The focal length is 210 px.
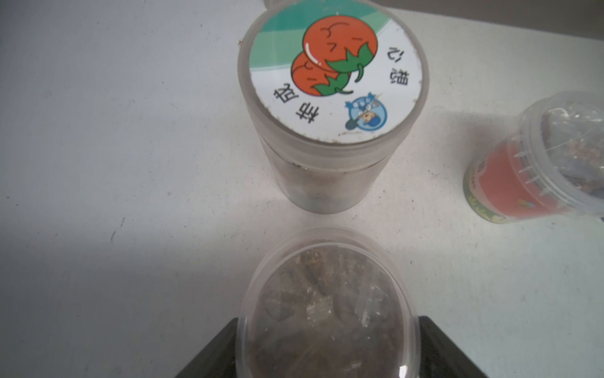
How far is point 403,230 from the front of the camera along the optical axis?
0.162 metres

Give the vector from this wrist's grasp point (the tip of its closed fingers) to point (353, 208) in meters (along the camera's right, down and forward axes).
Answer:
(0.026, -0.046, 0.068)

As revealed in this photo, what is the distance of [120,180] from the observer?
6.18 inches

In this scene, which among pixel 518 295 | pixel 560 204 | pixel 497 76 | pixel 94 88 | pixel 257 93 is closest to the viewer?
pixel 257 93

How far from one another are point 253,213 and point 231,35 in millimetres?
168

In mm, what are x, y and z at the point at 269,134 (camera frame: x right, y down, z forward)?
(-21, -27, 90)

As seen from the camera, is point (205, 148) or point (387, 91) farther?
point (205, 148)

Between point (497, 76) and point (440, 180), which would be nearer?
point (440, 180)

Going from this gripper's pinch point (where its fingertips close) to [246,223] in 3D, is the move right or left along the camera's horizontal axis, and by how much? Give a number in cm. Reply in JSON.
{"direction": "left", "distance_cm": 5.3}

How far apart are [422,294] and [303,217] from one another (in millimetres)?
99

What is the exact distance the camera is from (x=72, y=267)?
140mm

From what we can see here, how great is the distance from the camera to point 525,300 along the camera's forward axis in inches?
6.05

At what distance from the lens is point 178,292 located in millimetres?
140

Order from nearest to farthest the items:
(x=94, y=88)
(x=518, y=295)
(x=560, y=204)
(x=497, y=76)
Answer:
(x=560, y=204), (x=518, y=295), (x=94, y=88), (x=497, y=76)

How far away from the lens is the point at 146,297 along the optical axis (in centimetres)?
13.8

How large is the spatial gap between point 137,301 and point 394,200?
191 millimetres

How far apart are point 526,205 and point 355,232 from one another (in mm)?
108

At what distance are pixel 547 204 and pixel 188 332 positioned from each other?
22.9 centimetres

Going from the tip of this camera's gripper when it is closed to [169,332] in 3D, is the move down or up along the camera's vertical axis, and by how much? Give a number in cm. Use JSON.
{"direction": "down", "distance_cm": 2.7}

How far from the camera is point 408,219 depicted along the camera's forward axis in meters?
0.164

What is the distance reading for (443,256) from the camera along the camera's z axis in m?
0.158

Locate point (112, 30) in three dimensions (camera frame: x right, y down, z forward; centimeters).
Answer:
(-19.0, -14.7, 19.5)

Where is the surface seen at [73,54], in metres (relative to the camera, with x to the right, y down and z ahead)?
(-0.214, -0.120, 0.185)

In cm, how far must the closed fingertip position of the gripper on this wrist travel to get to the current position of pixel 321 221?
7.3

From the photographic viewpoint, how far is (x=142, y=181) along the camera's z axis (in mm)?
157

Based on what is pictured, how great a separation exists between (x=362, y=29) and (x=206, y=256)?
0.511ft
